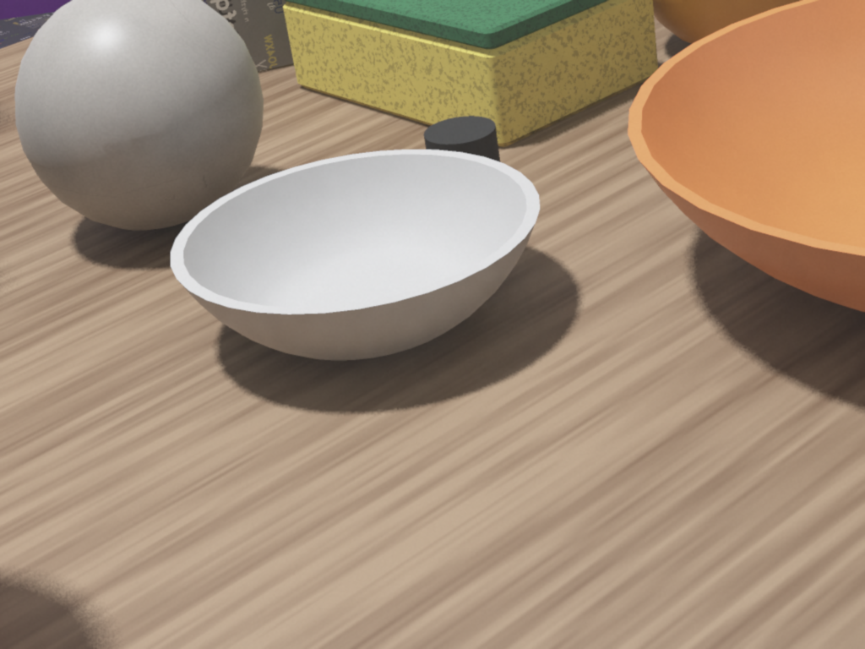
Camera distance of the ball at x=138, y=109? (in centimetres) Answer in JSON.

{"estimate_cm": 41}

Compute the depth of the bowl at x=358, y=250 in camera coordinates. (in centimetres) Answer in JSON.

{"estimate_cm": 41}

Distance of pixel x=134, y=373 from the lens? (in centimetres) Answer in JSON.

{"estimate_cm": 38}

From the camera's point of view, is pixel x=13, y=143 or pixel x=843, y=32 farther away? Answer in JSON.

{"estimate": "pixel x=13, y=143"}

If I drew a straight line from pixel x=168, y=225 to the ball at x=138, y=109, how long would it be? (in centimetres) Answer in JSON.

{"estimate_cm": 4}

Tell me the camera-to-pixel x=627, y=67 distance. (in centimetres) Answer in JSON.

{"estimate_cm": 49}

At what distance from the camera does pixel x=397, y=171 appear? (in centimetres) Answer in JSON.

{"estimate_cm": 41}

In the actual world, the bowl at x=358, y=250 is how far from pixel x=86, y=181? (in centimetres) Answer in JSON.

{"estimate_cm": 7}

